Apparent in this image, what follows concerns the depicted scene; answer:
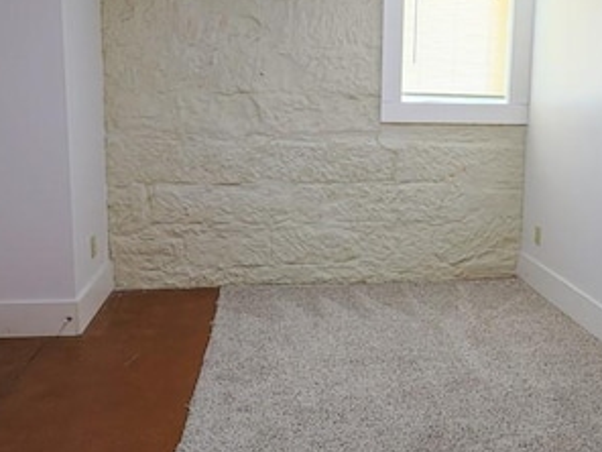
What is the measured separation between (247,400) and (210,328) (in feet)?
2.64

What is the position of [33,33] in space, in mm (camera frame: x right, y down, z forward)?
(-1223, -900, 2971)

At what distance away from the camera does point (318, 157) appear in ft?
12.5

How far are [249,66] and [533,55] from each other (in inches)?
69.7

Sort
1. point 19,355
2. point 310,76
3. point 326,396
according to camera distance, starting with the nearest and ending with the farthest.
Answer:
1. point 326,396
2. point 19,355
3. point 310,76

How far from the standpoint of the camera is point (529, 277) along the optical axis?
389cm

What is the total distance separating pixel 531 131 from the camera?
3797 mm

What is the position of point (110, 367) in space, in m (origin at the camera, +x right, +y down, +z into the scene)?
(-0.83, 0.62, 2.94)

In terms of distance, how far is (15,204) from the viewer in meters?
3.14

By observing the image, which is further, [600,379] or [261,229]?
[261,229]

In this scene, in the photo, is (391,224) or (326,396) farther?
(391,224)

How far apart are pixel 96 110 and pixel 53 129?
1.76ft

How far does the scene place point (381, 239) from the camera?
395 cm

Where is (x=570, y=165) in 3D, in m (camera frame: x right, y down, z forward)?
(1.52, -0.34, 3.33)

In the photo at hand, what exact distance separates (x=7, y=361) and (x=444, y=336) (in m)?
2.04

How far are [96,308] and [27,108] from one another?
1.15 meters

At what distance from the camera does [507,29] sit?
147 inches

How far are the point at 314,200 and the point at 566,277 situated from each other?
5.11ft

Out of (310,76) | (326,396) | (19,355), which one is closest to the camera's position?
(326,396)

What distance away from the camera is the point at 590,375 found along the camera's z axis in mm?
2685

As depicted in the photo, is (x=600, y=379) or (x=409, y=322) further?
(x=409, y=322)

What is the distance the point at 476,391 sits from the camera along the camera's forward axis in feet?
8.46

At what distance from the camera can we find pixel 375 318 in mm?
3404
